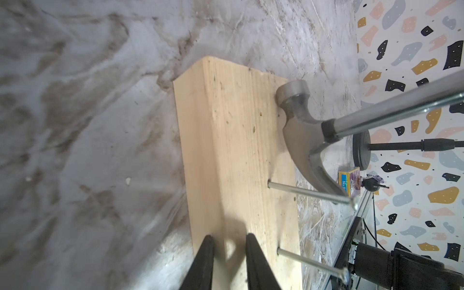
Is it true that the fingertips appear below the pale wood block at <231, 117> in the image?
Yes.
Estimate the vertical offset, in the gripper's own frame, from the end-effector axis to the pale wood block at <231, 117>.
Move 6.2 cm up.
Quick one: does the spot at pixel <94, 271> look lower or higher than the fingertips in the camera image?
The spot at pixel <94, 271> is lower in the camera image.
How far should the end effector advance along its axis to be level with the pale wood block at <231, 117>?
2.8 cm from the fingertips.
